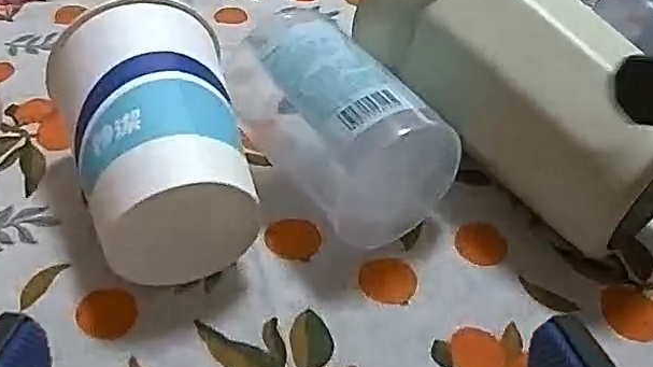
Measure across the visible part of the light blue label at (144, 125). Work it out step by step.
Physical size: about 4.9 cm
Endpoints: (82, 144), (226, 102)
Size in the image = sqrt((226 - 82)^2 + (144 - 102)^2) = 150 px
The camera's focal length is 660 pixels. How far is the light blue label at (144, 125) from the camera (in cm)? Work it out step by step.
Depth = focal length * physical size / size in the image = 660 * 4.9 / 150 = 21.6 cm
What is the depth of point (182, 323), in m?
0.208
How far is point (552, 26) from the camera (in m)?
0.224
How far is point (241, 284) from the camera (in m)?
0.222
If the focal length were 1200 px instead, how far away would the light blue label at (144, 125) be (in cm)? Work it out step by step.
Depth = focal length * physical size / size in the image = 1200 * 4.9 / 150 = 39.2 cm
